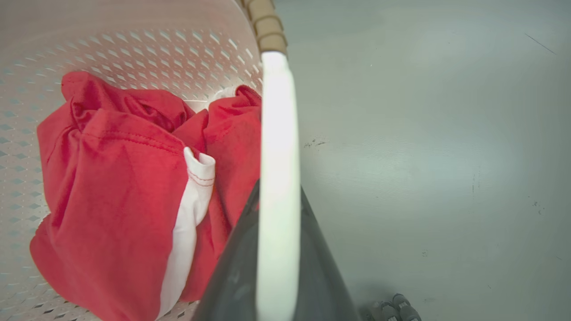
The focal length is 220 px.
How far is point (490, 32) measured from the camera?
0.271 metres

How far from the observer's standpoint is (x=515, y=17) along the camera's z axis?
0.264m
